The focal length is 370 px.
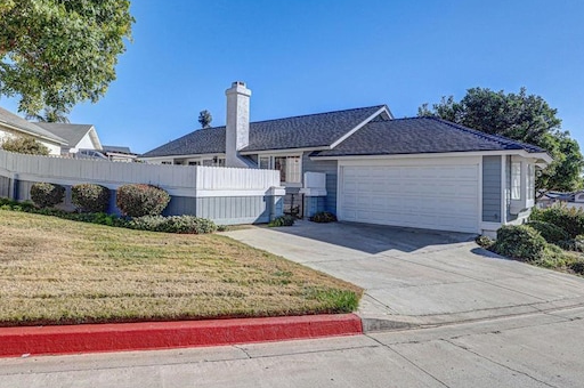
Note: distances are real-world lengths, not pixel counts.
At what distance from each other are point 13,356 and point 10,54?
11.1 metres

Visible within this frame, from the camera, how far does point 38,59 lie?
931cm

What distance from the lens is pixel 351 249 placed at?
9954mm

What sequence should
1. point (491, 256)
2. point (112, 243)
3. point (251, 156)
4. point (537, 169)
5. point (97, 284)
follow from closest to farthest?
point (97, 284), point (112, 243), point (491, 256), point (251, 156), point (537, 169)

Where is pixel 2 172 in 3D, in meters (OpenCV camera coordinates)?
(-11.33, -0.83, 13.89)

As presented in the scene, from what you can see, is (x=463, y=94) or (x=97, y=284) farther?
(x=463, y=94)

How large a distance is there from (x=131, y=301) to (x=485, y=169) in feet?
39.6

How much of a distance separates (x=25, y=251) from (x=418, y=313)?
6.71 m

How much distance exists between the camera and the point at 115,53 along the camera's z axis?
10.3 metres

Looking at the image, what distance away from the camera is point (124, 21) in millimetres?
9936

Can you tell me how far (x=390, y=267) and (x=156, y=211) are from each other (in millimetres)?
6842

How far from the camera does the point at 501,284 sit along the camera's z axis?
7470 mm

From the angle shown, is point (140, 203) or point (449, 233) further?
point (449, 233)

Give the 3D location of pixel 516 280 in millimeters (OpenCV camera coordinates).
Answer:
(4602, 1767, 7938)

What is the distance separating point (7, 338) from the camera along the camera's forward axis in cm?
354

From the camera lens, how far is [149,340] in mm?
3905

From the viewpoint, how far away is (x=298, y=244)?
10110mm

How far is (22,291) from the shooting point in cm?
454

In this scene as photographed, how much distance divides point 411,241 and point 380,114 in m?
10.2

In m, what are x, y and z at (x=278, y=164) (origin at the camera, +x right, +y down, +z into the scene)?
(-0.70, -1.51, 18.99)

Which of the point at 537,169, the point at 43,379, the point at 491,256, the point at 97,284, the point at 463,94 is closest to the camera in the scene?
the point at 43,379

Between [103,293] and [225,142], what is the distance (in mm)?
17557

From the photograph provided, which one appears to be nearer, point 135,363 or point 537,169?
point 135,363
